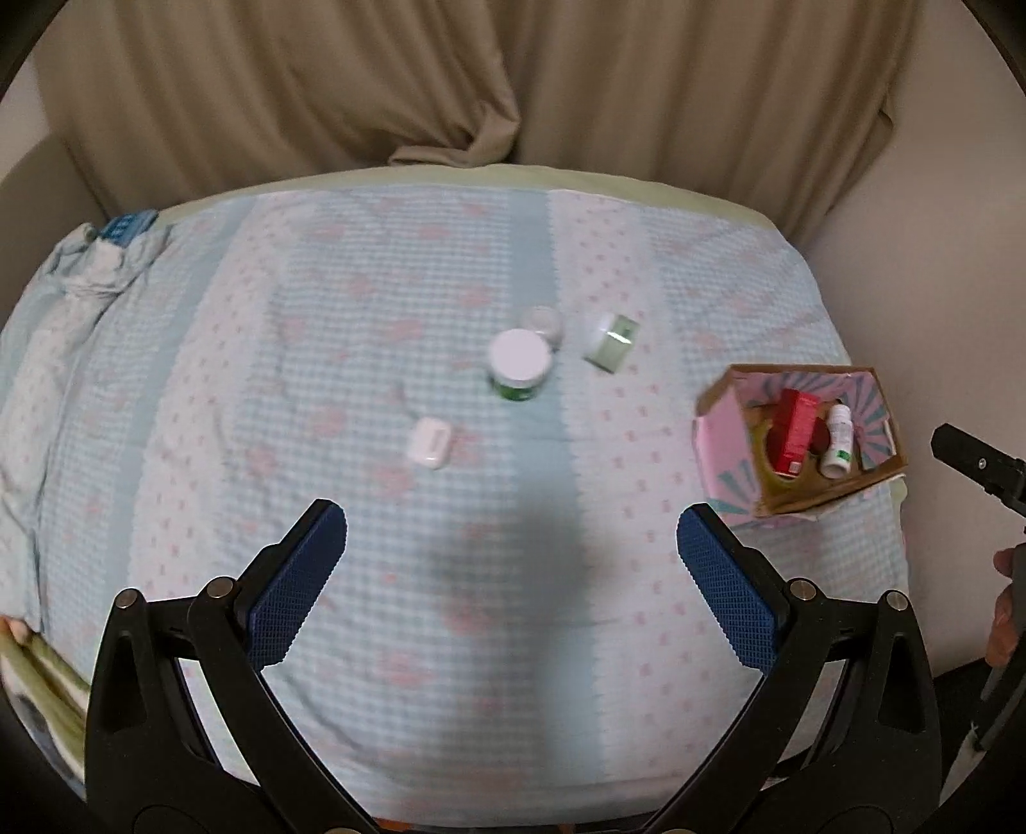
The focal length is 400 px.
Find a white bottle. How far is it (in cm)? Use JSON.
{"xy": [840, 440], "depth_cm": 40.8}
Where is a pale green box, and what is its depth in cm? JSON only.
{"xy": [613, 340], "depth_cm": 48.0}
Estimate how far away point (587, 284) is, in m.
0.57
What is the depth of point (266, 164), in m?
0.66
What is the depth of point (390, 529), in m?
0.39
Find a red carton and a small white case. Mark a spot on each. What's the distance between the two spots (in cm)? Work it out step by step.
Red carton: at (796, 432), depth ≈ 38.9 cm
Small white case: at (428, 441), depth ≈ 44.2 cm
Difference across the image ≈ 44.1 cm
Depth difference = 44.2 - 38.9 = 5.3 cm
Straight-line distance = √(difference across the image² + depth difference²) = √(44.1² + 5.3²) = 44.4 cm
